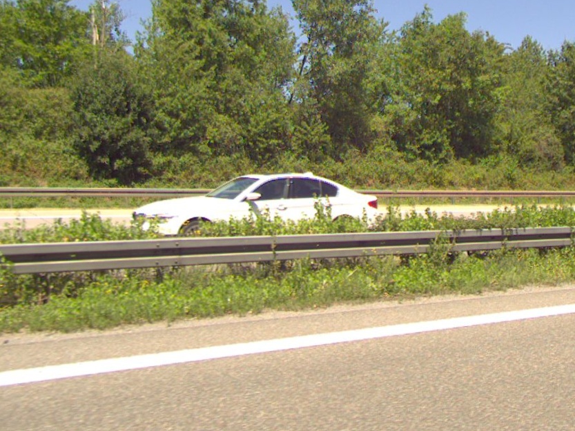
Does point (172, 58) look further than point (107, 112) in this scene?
Yes

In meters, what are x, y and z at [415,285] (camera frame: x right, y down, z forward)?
(1.58, 0.83, 8.33)

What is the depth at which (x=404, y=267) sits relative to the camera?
28.2ft

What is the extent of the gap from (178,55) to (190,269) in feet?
85.0

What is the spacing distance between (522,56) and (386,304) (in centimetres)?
4679

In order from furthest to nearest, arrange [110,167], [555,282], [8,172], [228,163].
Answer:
1. [228,163]
2. [110,167]
3. [8,172]
4. [555,282]

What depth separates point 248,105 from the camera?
3337 cm

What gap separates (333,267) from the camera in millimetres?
8373

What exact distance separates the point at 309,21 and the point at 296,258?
2822 centimetres

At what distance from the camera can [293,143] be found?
34.8 meters

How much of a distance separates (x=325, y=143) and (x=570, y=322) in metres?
30.0

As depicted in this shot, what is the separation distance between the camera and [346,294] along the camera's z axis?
790cm

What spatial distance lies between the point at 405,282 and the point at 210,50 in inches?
1050

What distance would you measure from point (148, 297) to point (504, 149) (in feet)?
129

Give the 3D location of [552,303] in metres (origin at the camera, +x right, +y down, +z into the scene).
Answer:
(2.95, 0.94, 7.47)

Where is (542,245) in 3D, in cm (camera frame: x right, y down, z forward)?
(393, 44, 1028)

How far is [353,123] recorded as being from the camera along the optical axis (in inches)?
1494

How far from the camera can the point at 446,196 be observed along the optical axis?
1460cm

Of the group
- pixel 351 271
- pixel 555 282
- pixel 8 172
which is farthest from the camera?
pixel 8 172

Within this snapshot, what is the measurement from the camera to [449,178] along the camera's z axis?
38.8 m

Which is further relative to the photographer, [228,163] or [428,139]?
[428,139]

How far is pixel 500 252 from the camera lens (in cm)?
984

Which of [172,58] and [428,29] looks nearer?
[172,58]
